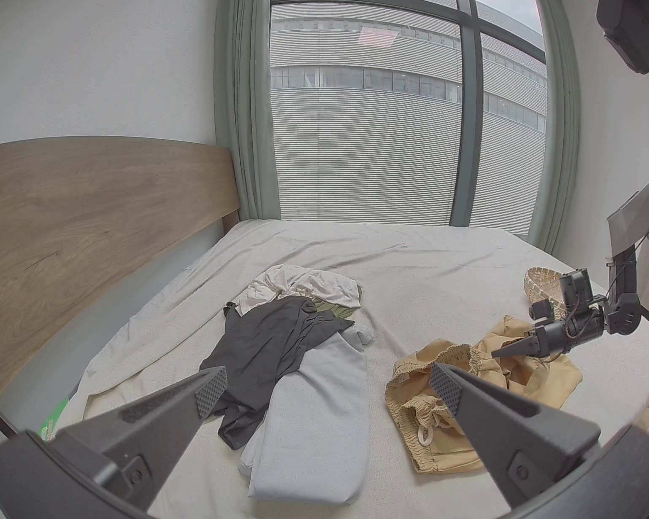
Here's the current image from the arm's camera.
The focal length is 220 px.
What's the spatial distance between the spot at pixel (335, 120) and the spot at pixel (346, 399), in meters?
Somewhere around 1.501 m.

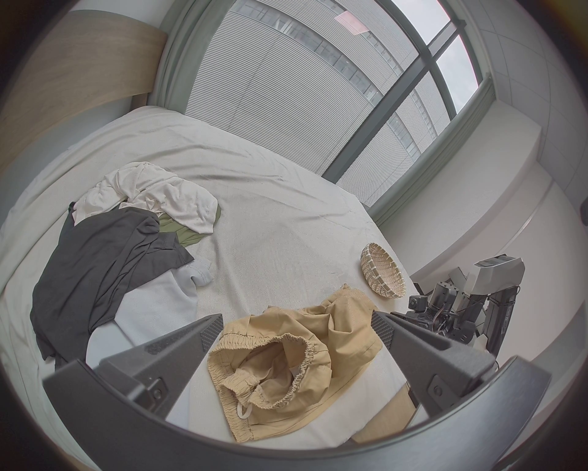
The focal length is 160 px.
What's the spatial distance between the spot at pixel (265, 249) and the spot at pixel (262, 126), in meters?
Somewhere around 1.064 m.

